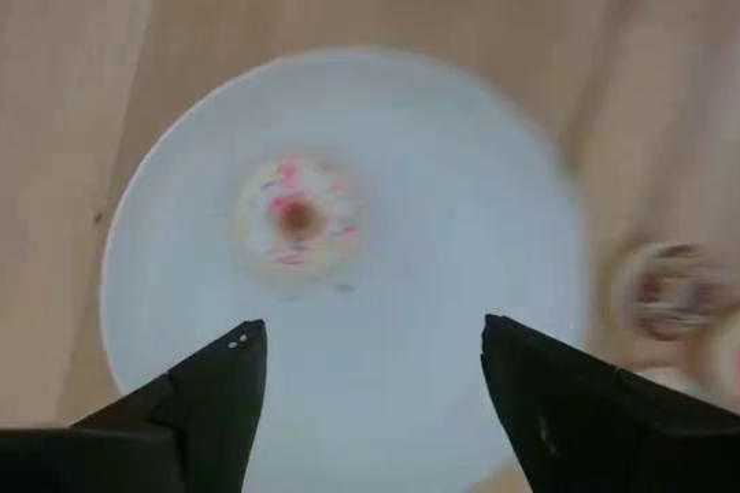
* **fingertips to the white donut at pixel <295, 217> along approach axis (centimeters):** 8
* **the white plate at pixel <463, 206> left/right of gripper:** right
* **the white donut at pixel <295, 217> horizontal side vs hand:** left
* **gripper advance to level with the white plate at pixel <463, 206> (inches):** 4
